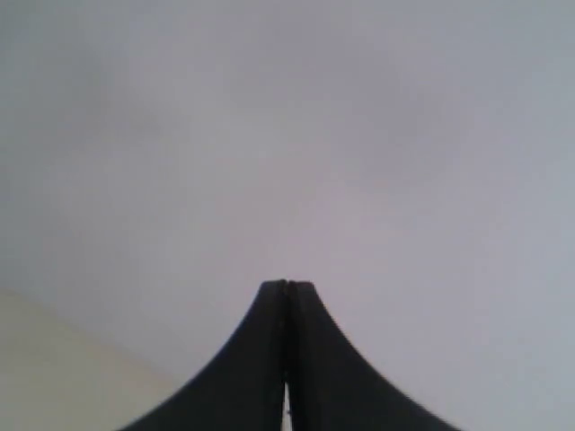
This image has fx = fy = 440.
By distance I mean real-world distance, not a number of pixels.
the point at 64,68 / the point at 571,312 distance	69.6 cm
the point at 29,48 distance from viewpoint	52.4 cm
which nearer the point at 376,63 vs the point at 14,280	the point at 376,63
sensor-to-point at 571,312 distance	57.1 cm
true distance the point at 14,280 to the point at 442,167	58.2 cm
estimated depth of the point at 336,282	58.2 cm
estimated depth of the point at 442,167	53.3 cm
the point at 29,48 to the point at 376,63 straight line	40.6 cm
